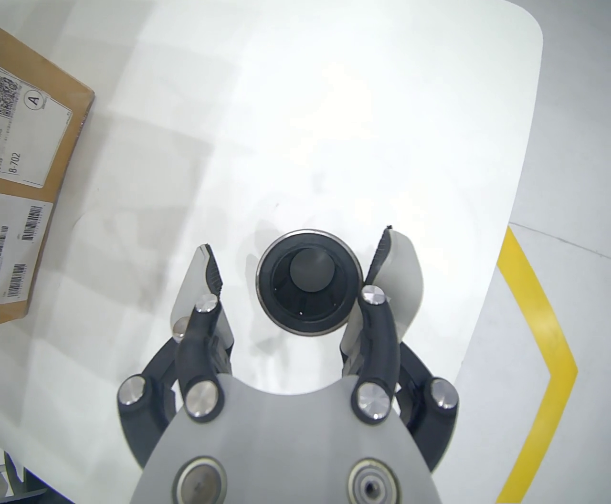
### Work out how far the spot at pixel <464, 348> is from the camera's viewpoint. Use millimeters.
164 mm

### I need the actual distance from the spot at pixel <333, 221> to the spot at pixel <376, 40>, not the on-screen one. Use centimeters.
15.3 cm

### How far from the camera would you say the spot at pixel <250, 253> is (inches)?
7.3 in

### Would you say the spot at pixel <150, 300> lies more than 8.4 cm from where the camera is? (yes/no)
Yes

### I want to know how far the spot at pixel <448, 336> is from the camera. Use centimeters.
16.6 cm

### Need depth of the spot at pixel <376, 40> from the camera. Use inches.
6.9 in

